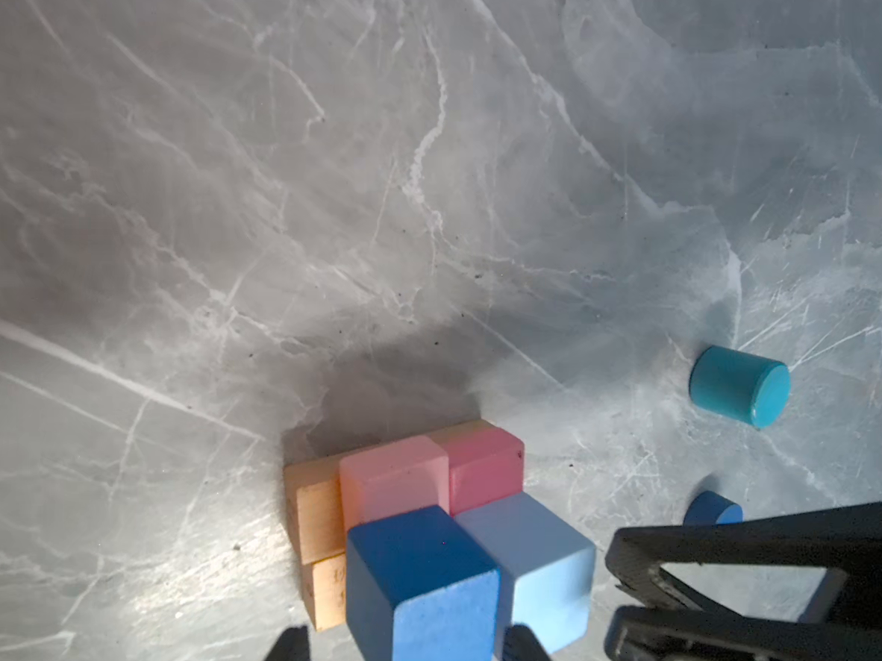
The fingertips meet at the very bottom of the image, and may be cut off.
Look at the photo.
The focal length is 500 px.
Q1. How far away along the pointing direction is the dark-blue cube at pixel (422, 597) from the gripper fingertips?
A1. roughly 20 mm

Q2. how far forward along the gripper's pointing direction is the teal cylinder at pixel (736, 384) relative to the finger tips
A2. roughly 139 mm

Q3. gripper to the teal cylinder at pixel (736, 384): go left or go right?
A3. right

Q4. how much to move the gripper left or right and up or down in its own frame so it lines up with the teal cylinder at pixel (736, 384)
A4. right 153 mm / down 21 mm

